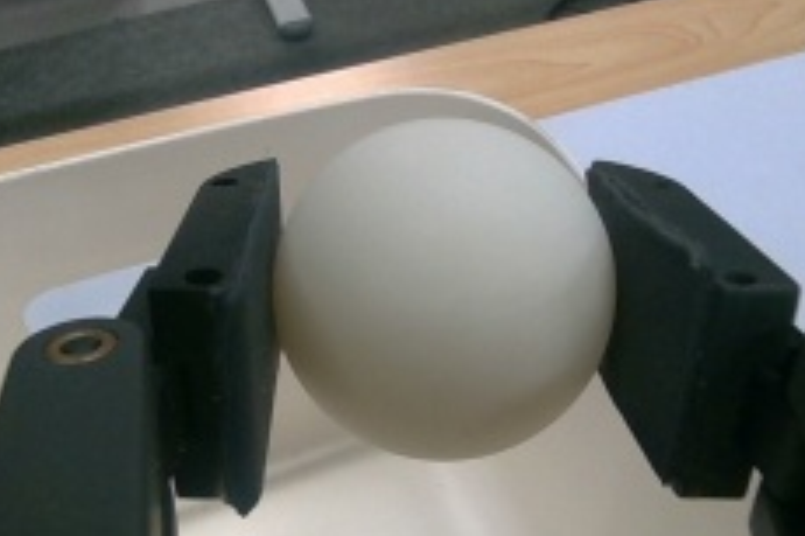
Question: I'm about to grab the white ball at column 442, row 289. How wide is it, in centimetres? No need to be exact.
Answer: I'd put it at 5 centimetres.

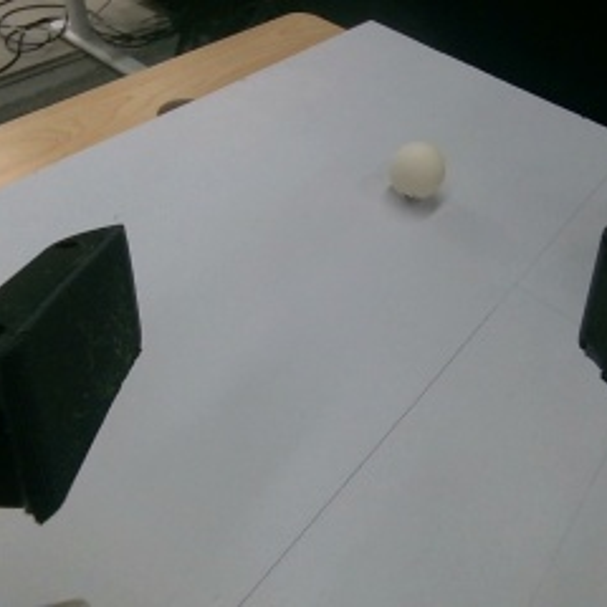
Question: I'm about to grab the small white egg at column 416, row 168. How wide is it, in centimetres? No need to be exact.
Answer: I'd put it at 4 centimetres.

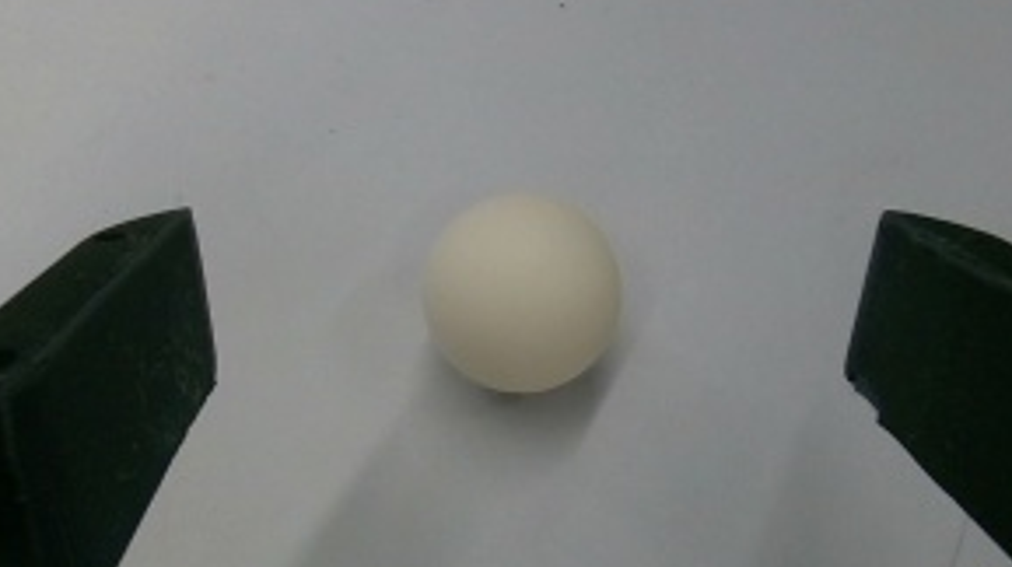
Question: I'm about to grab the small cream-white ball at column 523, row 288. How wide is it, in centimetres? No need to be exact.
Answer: I'd put it at 4 centimetres.

